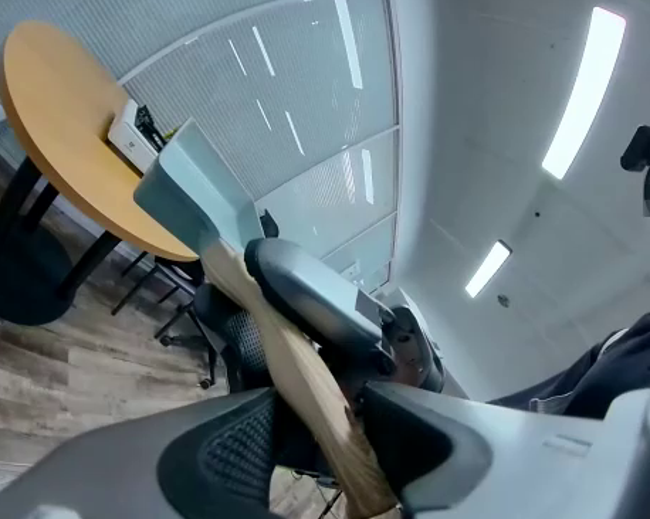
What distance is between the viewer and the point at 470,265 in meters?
2.956

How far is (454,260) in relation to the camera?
10.458 feet

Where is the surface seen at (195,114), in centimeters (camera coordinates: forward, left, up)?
(97.5, 70.4, 81.2)

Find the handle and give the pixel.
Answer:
(304,377)

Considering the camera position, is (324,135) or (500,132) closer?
(324,135)

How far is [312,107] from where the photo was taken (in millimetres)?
1294

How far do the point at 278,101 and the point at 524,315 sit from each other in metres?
3.804

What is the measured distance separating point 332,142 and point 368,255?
176.5 cm

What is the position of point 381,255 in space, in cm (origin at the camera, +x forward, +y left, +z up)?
(320.4, -85.3, 6.2)

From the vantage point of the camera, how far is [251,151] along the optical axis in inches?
51.36

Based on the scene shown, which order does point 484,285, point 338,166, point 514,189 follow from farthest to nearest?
1. point 484,285
2. point 514,189
3. point 338,166

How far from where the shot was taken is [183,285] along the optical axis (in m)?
1.018

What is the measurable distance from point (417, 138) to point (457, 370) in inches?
184.68

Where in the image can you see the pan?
(182, 193)

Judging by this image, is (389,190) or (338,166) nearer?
(338,166)

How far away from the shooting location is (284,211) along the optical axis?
1.775 m

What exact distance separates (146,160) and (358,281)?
318.5 cm

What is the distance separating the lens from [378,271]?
355.5 centimetres

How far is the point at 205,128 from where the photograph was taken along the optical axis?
1.059m
